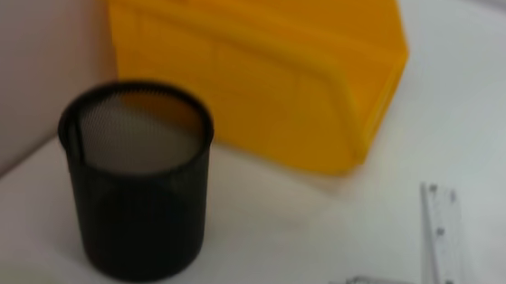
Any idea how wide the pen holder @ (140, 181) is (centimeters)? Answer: Roughly 7 cm
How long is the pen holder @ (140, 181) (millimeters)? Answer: Roughly 125 mm
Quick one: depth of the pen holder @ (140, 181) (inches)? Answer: Roughly 11 in
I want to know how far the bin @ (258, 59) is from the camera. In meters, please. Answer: Roughly 0.38 m
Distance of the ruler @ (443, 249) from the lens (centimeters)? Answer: Roughly 40 cm
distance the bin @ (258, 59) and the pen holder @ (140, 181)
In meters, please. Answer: Roughly 0.13 m
